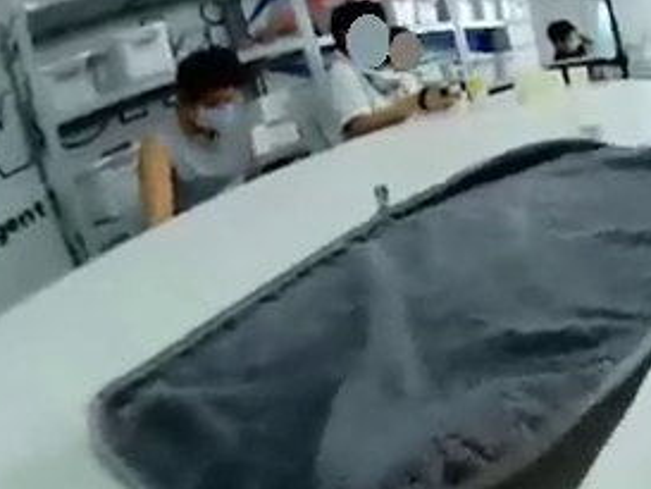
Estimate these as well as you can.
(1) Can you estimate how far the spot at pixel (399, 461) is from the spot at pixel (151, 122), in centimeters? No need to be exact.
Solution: About 317 cm.
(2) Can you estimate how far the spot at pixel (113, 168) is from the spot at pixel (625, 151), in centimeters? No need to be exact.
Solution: About 220 cm.
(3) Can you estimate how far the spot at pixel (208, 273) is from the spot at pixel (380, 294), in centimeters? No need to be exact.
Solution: About 30 cm.
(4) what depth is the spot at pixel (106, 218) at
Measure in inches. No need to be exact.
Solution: About 91 in.
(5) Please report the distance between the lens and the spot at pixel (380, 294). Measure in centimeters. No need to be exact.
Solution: About 37 cm.
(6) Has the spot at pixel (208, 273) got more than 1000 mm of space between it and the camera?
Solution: No.
